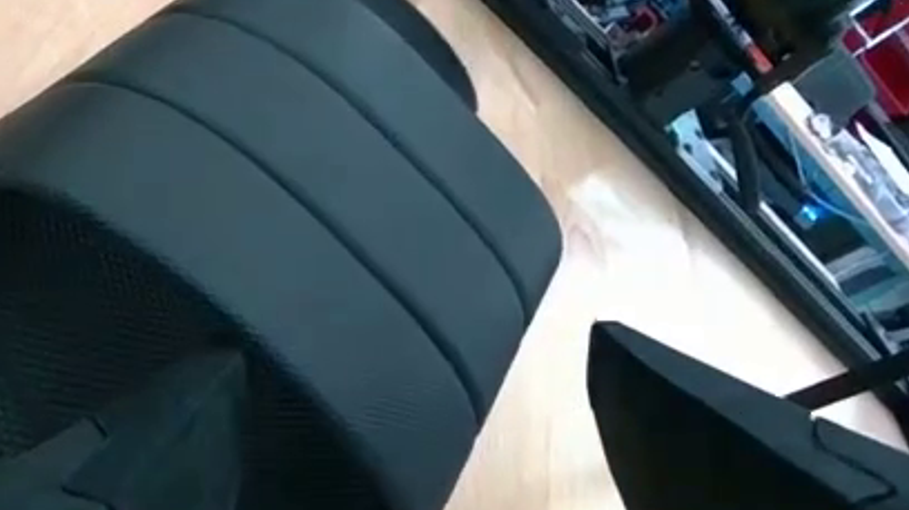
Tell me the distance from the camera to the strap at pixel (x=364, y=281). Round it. I'd estimate 11 cm.
